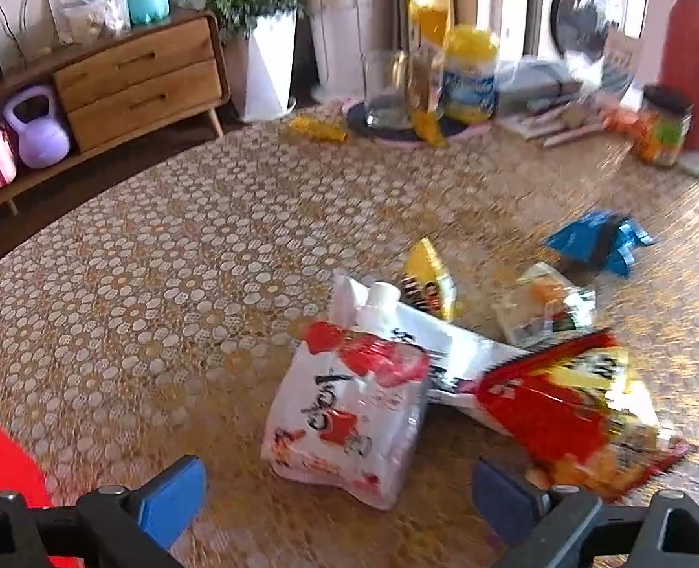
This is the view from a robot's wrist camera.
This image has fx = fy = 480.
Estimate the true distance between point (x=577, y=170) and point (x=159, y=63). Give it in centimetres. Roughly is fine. The distance is about 131 centimetres.
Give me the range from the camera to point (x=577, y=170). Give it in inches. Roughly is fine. 18 inches.
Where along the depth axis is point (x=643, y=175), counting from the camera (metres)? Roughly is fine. That's 0.46 metres.
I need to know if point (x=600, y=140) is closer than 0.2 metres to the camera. no
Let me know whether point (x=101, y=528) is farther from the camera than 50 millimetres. yes
